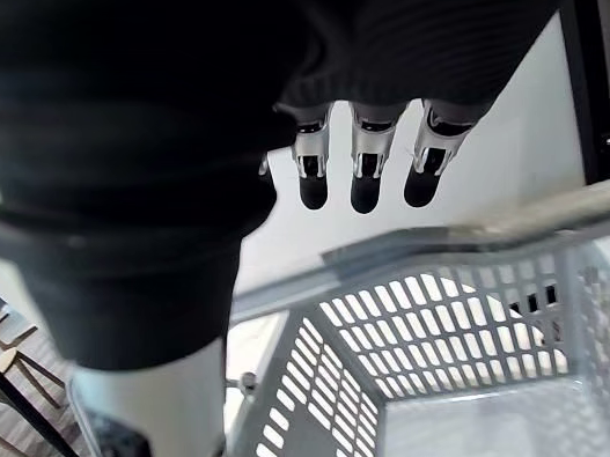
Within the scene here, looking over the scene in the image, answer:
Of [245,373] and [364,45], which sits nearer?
[364,45]

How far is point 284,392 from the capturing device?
0.264m

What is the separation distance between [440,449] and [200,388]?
0.315 metres

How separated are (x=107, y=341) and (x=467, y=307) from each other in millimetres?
288

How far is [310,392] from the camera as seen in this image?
11.30 inches

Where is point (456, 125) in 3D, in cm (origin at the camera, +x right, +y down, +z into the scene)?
(5.2, -3.5, 12.4)

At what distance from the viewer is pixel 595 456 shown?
9.78 inches

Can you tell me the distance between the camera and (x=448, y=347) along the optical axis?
12.33 inches

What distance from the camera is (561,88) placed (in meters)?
0.531

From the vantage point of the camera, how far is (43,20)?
0.148 feet

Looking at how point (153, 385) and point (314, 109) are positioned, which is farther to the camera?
point (314, 109)

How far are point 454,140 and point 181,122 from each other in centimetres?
12.0

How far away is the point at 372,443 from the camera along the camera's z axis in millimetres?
318

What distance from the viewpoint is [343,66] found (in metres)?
0.074

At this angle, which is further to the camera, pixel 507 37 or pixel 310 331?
pixel 310 331

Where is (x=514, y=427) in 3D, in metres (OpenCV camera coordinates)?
(0.179, 0.170, 0.285)

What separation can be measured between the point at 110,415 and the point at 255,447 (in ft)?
0.632

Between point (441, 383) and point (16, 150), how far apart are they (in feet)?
1.204

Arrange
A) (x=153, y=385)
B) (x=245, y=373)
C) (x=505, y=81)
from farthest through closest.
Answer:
(x=245, y=373) > (x=505, y=81) > (x=153, y=385)

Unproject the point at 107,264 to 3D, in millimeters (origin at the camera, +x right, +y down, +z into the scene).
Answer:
(-30, 5, 53)

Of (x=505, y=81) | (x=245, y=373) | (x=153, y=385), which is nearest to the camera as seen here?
(x=153, y=385)

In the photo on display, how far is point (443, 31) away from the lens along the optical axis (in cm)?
6.9

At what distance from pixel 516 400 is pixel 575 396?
0.045m
